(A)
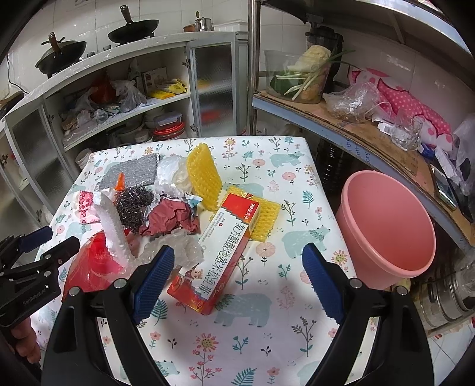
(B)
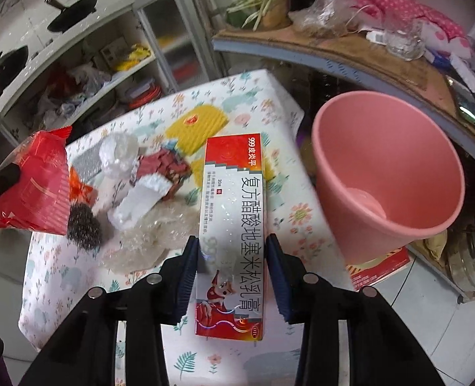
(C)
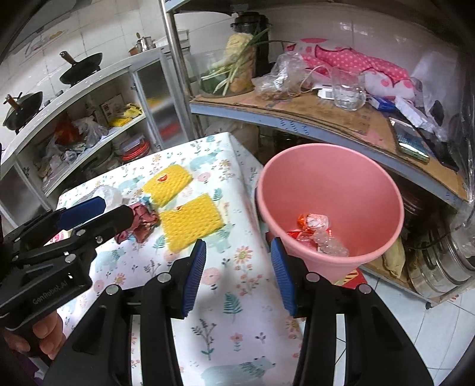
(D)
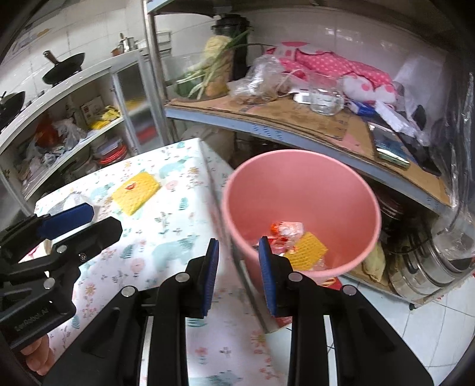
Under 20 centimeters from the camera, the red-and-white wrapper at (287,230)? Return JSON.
{"value": false}

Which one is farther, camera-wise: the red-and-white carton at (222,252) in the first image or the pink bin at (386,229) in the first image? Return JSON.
{"value": "pink bin"}

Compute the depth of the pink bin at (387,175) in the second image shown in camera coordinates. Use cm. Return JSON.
{"value_cm": 30.8}

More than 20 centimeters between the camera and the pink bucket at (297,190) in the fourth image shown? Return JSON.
{"value": true}

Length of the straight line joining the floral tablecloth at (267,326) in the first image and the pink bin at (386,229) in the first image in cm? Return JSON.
{"value_cm": 35.9}

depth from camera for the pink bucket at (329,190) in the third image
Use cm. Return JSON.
{"value_cm": 33.2}

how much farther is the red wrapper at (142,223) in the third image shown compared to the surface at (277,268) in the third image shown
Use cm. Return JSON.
{"value_cm": 12.5}

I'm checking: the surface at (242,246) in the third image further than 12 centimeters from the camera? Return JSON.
{"value": true}

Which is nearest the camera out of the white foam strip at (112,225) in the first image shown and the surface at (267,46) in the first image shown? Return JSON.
{"value": "white foam strip at (112,225) in the first image shown"}

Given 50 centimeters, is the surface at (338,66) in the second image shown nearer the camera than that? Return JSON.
{"value": true}

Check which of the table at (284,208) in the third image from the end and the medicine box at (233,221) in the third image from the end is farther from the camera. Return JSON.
{"value": "table"}

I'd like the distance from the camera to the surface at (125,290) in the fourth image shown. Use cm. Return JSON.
{"value_cm": 6.2}

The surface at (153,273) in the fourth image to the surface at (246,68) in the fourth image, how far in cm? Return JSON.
{"value_cm": 65.7}

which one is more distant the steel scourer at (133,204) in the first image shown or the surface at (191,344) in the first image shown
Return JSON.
{"value": "steel scourer at (133,204) in the first image shown"}

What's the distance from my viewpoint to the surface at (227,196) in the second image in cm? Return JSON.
{"value_cm": 12.4}

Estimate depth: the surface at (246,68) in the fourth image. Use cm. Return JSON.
{"value_cm": 53.3}

